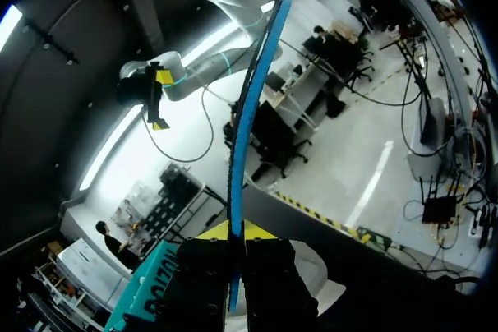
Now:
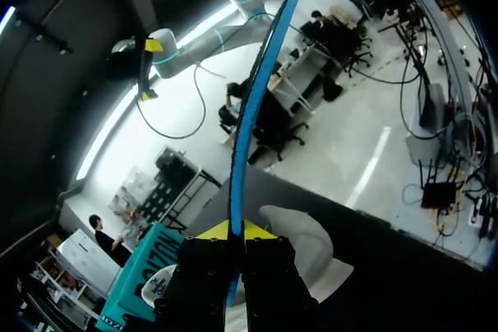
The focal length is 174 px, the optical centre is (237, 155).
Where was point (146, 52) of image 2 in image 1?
[157, 82]
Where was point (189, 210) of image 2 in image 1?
[192, 225]
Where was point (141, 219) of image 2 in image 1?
[144, 232]
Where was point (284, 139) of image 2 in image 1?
[288, 155]
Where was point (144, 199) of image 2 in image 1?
[147, 213]
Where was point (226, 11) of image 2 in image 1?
[229, 28]
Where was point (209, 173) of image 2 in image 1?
[213, 190]
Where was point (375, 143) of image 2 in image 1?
[378, 159]
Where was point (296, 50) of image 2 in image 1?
[299, 66]
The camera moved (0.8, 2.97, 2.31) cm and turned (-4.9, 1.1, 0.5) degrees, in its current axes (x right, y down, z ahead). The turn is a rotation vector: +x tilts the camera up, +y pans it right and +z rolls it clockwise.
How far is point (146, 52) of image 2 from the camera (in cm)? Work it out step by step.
In image 1: (157, 82)
Lens distortion: too large to triangulate
Depth ~ 28.7 cm
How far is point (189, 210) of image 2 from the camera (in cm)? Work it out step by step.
In image 1: (192, 225)
Lens distortion: too large to triangulate
Depth ~ 303.5 cm
